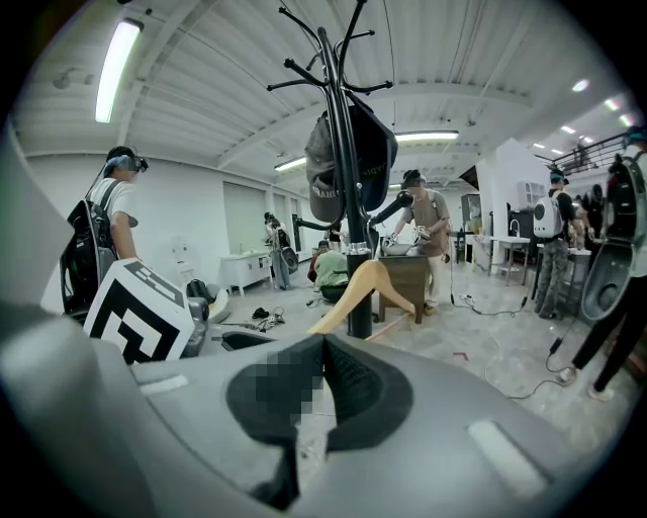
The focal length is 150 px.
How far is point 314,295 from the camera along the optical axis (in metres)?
2.612

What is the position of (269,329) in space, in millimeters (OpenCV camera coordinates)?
(-661, 852, 1674)

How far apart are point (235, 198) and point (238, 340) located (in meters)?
4.016

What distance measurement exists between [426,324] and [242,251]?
380.9 centimetres

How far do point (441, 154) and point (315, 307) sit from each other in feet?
13.962

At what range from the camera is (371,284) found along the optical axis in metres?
0.224

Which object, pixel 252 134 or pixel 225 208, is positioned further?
pixel 225 208

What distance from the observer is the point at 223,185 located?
293.9 cm

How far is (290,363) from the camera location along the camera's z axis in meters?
0.071

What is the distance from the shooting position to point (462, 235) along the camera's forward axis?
3267 millimetres

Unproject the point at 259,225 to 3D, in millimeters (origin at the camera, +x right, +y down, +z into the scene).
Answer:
(-1793, -907, 3950)

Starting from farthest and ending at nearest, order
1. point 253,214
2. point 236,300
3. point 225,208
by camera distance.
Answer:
point 253,214 > point 225,208 > point 236,300

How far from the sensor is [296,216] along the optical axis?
4985 millimetres

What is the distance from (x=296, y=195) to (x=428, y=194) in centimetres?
436.7

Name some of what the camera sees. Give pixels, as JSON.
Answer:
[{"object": "hanger", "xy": [363, 287]}]

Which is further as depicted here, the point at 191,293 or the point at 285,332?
the point at 191,293

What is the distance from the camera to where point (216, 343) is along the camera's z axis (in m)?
0.121

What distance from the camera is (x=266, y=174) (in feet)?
12.120
